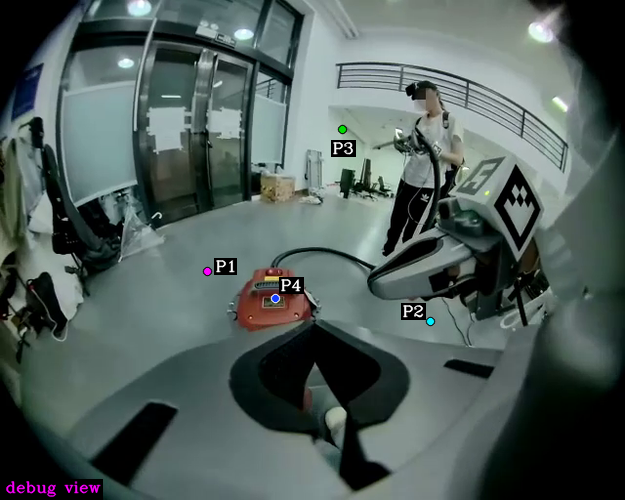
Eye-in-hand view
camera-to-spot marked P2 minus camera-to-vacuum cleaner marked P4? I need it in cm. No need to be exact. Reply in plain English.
The depth gap between the vacuum cleaner marked P4 and the farther spot marked P2 is 48cm.
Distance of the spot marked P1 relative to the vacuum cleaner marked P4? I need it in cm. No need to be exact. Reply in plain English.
Taking depth into account, the vacuum cleaner marked P4 and the spot marked P1 are 93cm apart.
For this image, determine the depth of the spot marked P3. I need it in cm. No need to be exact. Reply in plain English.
The camera sees the spot marked P3 at a depth of 393cm.
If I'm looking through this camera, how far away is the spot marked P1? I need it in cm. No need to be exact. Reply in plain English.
From the look of it, the spot marked P1 is 101cm from the camera.
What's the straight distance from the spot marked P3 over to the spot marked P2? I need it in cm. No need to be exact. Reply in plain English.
Measured point to point, the spot marked P3 and the spot marked P2 are 535cm apart.
